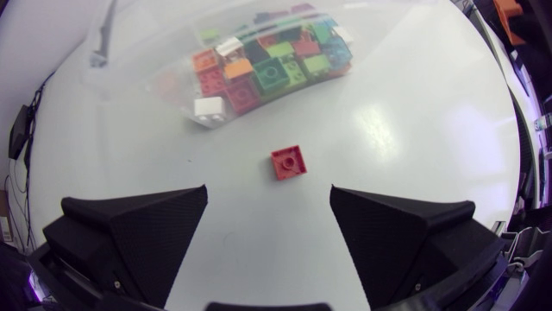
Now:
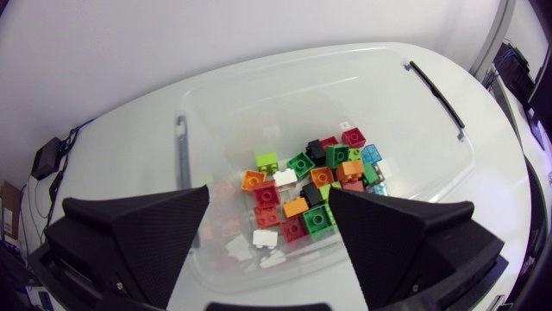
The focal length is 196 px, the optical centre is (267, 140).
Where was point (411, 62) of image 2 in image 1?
out of view
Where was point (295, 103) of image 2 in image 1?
out of view
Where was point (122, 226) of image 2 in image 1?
on the gripper
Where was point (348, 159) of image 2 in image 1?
[299, 25]
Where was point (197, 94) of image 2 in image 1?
out of view
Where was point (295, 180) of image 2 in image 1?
[240, 46]
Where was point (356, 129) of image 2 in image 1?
[307, 3]
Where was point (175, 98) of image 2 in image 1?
[126, 20]
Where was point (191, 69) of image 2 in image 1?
out of view
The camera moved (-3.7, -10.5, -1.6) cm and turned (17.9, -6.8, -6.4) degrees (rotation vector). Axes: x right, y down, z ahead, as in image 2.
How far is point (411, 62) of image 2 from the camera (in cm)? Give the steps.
In image 1: out of view, so can't triangulate
Depth ≈ 18.0 cm
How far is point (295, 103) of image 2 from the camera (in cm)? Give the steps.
In image 1: out of view, so can't triangulate
Depth ≈ 23.7 cm
